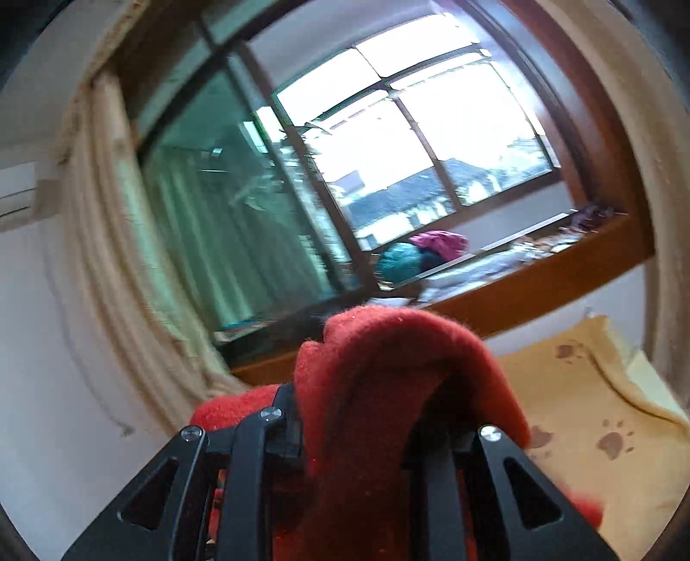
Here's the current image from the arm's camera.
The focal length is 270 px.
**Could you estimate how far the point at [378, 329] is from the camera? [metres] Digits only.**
0.07

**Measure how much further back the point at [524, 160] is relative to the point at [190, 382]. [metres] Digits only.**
0.76

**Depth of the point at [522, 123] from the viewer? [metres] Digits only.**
1.33

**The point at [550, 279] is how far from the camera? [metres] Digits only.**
0.38

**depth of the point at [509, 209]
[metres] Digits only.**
1.61

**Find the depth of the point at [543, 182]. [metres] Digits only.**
1.43

